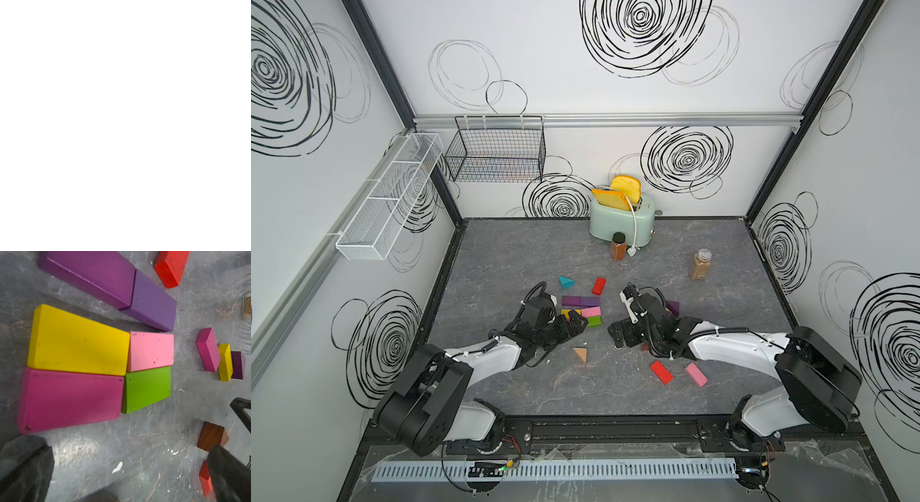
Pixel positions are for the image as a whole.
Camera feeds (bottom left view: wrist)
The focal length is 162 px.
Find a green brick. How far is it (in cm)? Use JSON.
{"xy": [146, 387], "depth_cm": 13.5}
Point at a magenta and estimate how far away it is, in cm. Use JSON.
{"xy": [70, 397], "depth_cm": 9.0}
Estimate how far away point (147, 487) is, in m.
0.168
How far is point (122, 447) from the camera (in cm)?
14.0
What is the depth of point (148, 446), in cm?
16.5
